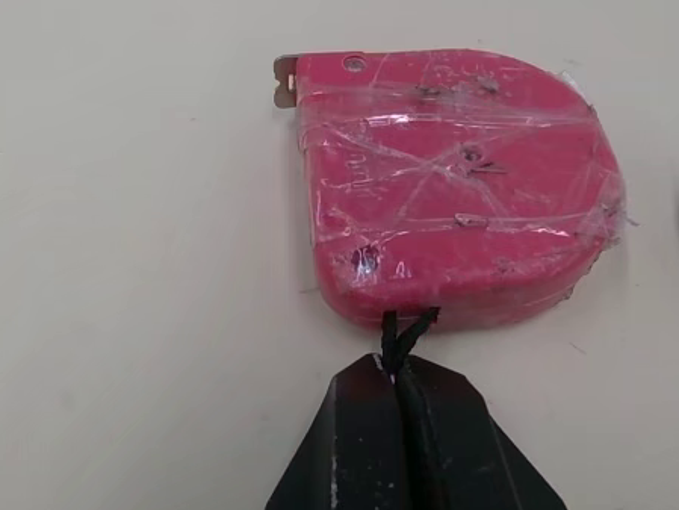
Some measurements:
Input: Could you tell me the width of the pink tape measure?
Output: 2.3in.
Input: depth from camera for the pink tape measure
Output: 4.1in.
